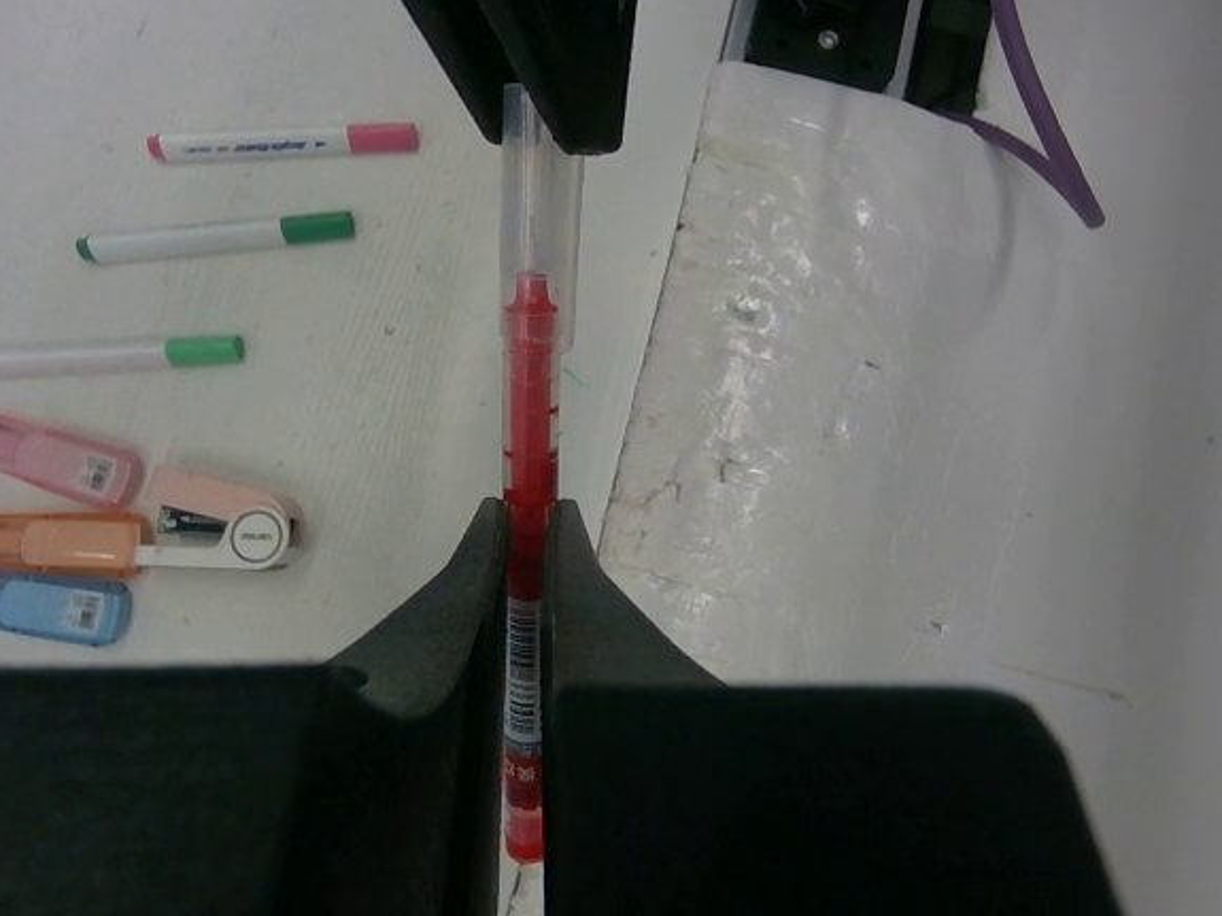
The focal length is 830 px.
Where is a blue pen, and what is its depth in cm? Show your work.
Position in the image: (71, 608)
Edge pixels: (21, 635), (27, 573)
Span in pixels = √((27 - 21)² + (635 - 573)²) = 62 px
Physical span ≈ 2.5 cm
Distance = focal length · physical span / span in pixels = 830 · 2.5 / 62 = 33.5 cm
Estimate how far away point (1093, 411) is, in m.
0.37
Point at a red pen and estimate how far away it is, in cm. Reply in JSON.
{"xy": [542, 177], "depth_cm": 13.0}
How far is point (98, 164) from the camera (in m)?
0.38
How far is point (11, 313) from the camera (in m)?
0.37
